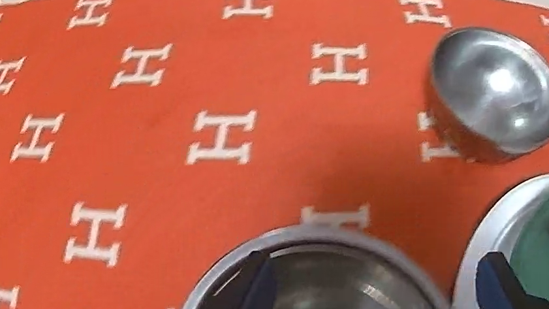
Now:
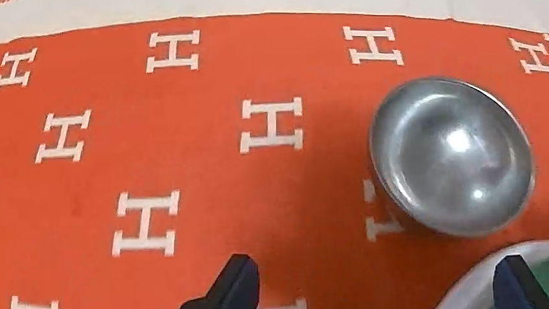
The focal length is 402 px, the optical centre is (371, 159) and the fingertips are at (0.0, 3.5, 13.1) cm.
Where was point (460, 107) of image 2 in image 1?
[504, 53]
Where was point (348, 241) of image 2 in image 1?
[405, 160]
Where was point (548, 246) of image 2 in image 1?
out of view
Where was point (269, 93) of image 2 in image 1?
[336, 39]
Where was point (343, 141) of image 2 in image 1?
[400, 81]
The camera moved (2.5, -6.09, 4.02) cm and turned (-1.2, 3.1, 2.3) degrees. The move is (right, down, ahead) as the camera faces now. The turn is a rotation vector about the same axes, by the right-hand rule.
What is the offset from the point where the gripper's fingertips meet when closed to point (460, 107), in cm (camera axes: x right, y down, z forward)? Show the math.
In image 1: (504, 53)
Lens distortion: too large to triangulate
Estimated depth: about 27.3 cm
Right of the camera: about 6.2 cm
Down from the camera: about -3.6 cm
Offset = (right, down, depth) - fingertips = (6.2, -3.6, 27.3) - (0.0, 3.5, 13.1) = (6.2, -7.1, 14.2) cm
Between the fingers? no
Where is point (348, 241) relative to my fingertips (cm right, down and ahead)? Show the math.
In image 1: (405, 160)
Lens distortion: small
Without the rotation = (405, 160) rotated by (1.2, -3.1, -2.3) degrees = (383, 151)
Parallax in y = 151 - 241 = -90 px
Pixels from centre = 151 - 159 = -8 px
Depth = (focal length * move down - pixels from centre * move ahead) / parallax = (402 * (-6.09) - (-8) * 4.02) / (-90) = (-2448.18 - (-32.16)) / (-90) = -2416.02 / (-90) = 26.8 cm
Right of the camera = (x - centre x) * depth / focal length = (348 - 371) * 26.8 / 402 = -1.5 cm
Down from the camera = (y - centre y) * depth / focal length = (241 - 159) * 26.8 / 402 = 5.5 cm
Offset = (right, down, depth) - fingertips = (-1.5, 5.5, 26.8) - (0.0, 3.5, 13.1) = (-1.5, 2.0, 13.7) cm
Between the fingers? no
